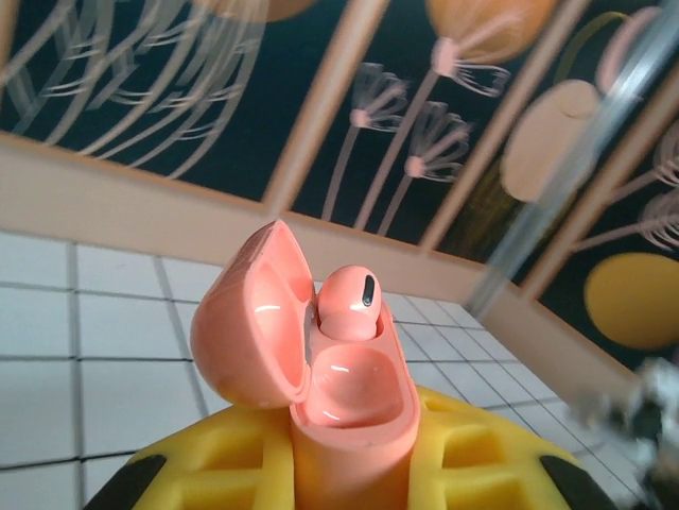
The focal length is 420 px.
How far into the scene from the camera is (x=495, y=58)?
26.17 inches

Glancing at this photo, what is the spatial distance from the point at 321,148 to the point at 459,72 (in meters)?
0.253

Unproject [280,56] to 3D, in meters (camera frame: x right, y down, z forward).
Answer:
(-0.069, -0.243, 0.507)

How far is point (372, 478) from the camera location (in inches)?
2.54

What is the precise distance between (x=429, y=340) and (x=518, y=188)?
388 millimetres

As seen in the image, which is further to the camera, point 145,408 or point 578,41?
point 578,41

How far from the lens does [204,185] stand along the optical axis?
54.8 centimetres

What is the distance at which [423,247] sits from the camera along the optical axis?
83.1 cm

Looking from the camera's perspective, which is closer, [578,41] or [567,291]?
[578,41]

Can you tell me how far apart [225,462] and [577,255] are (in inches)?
37.84

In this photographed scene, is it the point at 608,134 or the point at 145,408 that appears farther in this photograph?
the point at 608,134

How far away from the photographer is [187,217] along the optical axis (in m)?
0.560

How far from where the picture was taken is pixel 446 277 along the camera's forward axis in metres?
0.925

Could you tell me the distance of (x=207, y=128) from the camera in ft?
1.676

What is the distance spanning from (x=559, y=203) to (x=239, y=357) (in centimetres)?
100.1

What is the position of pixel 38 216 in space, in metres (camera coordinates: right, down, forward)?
(-0.341, -0.047, 0.474)

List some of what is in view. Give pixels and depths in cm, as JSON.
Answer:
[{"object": "metal post", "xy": [573, 181], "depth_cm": 90.2}, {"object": "charging case", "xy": [350, 415], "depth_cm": 7.2}]

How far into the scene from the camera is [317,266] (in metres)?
0.717
